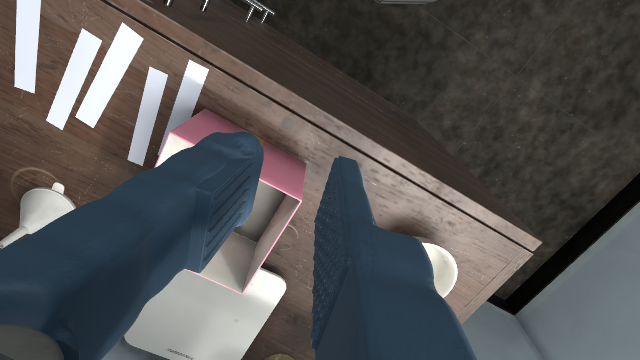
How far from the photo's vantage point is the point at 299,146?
399 millimetres

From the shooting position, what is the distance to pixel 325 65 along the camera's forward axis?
920mm

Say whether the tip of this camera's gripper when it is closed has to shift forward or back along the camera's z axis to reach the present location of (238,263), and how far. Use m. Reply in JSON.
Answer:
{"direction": "forward", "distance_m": 0.254}

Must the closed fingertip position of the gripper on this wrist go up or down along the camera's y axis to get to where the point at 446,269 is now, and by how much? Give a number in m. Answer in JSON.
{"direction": "down", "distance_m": 0.110}

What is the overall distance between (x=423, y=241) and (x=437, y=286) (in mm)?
80

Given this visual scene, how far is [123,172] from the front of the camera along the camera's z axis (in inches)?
16.31

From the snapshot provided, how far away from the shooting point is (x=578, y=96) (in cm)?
117.8

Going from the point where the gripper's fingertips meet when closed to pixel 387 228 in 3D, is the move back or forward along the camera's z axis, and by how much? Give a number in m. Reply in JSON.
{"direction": "forward", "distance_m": 0.298}

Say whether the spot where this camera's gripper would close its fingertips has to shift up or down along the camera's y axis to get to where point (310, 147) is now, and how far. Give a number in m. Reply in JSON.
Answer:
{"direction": "up", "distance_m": 0.042}

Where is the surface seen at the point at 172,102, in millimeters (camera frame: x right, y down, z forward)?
(-164, -86, 380)

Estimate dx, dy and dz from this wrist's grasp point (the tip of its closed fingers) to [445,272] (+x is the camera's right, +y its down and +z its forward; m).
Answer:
(0.159, 0.114, 0.292)

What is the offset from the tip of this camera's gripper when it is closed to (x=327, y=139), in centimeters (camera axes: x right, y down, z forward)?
(0.7, -5.0, 25.1)

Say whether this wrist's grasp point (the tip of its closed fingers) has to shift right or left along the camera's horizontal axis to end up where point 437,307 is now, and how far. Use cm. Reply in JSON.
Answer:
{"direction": "right", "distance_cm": 2.2}

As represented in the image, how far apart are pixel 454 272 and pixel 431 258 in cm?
3.7

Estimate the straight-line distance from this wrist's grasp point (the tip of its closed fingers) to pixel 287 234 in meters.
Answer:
0.31

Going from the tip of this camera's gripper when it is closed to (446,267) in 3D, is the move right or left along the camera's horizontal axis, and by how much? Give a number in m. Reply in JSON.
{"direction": "right", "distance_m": 0.159}

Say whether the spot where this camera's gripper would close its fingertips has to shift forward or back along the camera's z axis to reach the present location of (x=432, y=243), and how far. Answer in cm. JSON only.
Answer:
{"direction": "forward", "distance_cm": 26.1}

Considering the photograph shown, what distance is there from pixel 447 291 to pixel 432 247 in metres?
0.06

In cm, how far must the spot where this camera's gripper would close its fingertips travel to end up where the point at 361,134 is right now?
26.1

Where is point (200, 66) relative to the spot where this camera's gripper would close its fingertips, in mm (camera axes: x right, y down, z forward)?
(-128, -124, 219)
